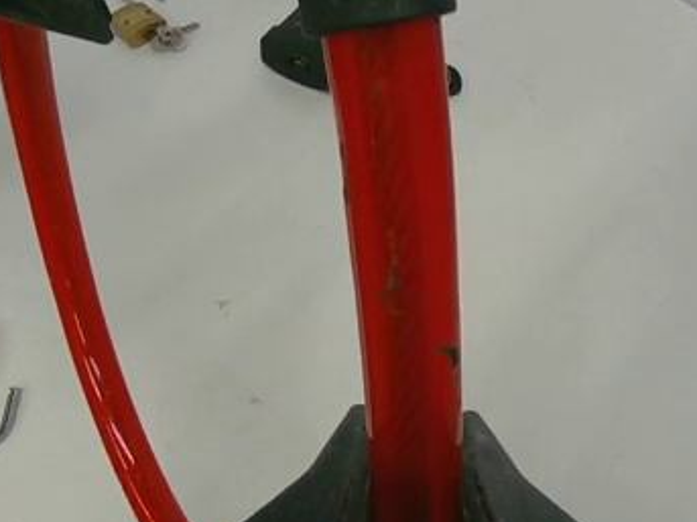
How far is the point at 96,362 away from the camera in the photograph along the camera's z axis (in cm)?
19.3

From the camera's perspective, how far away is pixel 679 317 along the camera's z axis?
44.2cm

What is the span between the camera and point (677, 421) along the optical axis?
404mm

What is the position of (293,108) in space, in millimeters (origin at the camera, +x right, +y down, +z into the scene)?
(-34, -97, 527)

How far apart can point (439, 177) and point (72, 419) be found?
353 mm

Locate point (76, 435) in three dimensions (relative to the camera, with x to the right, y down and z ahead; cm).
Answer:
(-13.2, 8.6, 39.3)

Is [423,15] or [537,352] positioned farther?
[537,352]

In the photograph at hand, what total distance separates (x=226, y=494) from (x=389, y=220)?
31.6cm

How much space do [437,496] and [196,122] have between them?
44.3 cm

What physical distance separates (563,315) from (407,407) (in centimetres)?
36.1

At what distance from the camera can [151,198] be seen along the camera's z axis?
0.480 m

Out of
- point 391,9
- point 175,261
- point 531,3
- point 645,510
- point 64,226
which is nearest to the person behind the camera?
point 391,9

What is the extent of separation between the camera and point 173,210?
47.6cm

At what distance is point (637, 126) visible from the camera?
529mm

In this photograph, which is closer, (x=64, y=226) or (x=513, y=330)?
(x=64, y=226)

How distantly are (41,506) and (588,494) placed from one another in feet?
0.858

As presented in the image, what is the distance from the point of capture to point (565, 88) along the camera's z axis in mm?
549

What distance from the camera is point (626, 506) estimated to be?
37.6 centimetres

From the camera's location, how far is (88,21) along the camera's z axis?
0.160 m

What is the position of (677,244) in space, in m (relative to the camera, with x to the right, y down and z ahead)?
(0.201, -0.010, 0.472)

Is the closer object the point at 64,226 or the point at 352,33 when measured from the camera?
the point at 352,33

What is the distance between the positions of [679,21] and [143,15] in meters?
0.387

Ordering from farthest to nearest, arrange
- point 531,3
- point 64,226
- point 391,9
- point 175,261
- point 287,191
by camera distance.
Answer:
1. point 531,3
2. point 287,191
3. point 175,261
4. point 64,226
5. point 391,9
